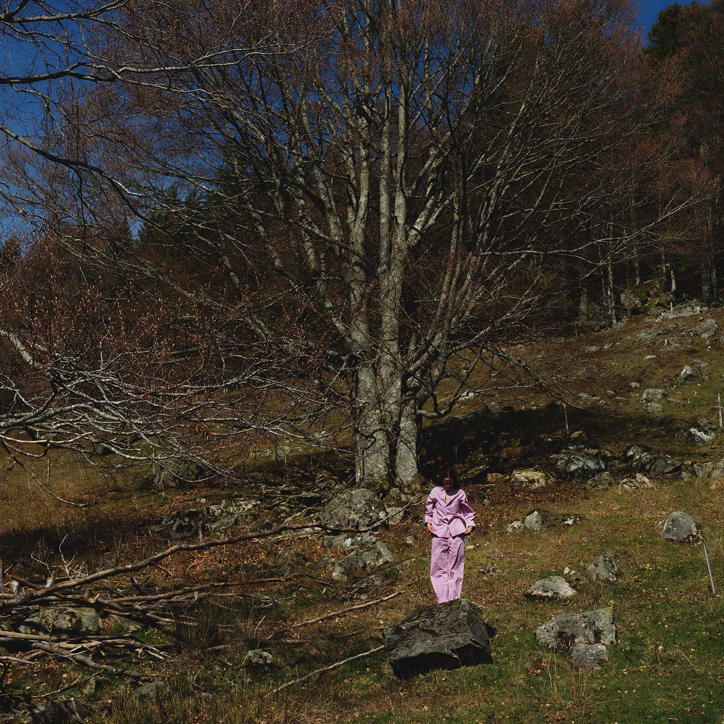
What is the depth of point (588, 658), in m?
7.602
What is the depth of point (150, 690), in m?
6.820
